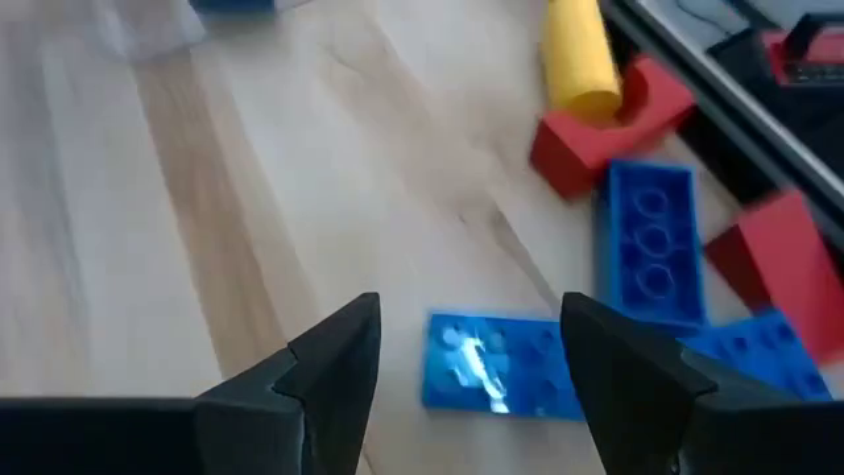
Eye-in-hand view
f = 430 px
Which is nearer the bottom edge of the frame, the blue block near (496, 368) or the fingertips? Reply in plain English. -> The blue block near (496, 368) is nearer the bottom of the frame than the fingertips.
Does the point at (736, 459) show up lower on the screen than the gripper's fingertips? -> Yes.
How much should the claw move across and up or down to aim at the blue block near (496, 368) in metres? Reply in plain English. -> Correction is 0.012 m to the right and 0.034 m down.
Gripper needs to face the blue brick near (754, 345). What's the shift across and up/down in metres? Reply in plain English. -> 0.099 m to the right and 0.028 m down.
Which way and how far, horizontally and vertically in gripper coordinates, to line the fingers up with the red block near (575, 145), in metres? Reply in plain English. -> In the end effector's frame, pointing the fingers straight at the red block near (575, 145) calls for a shift of 0.046 m to the right and 0.032 m up.
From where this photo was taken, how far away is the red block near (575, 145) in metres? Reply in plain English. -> 0.165 m, roughly.
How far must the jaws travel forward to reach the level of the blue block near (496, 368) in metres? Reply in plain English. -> Something like 0.022 m.
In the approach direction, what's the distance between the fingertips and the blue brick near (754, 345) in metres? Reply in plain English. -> About 0.025 m.
